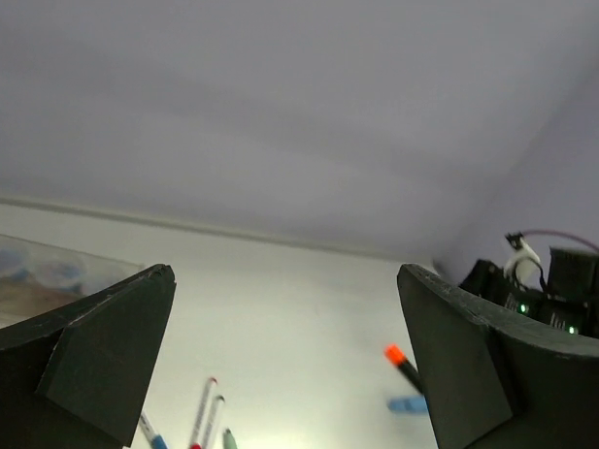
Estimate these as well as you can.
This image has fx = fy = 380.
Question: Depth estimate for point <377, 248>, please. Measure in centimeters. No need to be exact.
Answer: 103 cm.

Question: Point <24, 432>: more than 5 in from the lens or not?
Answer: No.

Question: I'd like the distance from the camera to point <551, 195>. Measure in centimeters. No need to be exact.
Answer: 88 cm.

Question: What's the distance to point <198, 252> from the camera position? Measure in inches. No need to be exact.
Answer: 28 in.

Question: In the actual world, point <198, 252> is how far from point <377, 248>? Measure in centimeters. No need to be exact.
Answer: 50 cm.

